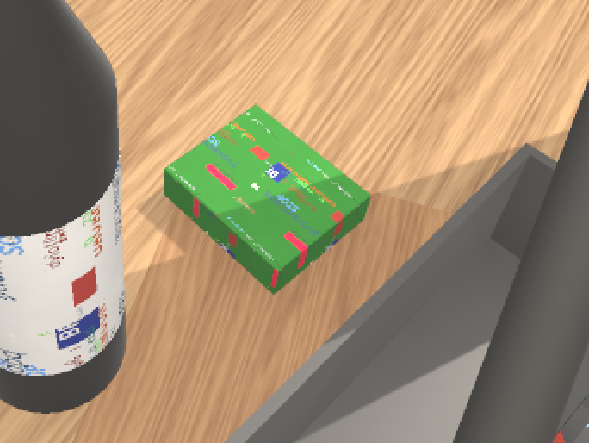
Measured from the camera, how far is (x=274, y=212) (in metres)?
0.51

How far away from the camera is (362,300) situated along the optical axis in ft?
1.68

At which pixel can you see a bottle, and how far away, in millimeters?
[12,114], 290 millimeters

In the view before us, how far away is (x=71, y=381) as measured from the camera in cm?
43.3

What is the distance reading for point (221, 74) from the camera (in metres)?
0.59

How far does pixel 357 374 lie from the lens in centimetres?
48.0

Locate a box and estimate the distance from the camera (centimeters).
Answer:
[266, 197], 51.0 centimeters

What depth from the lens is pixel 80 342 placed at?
1.339 ft
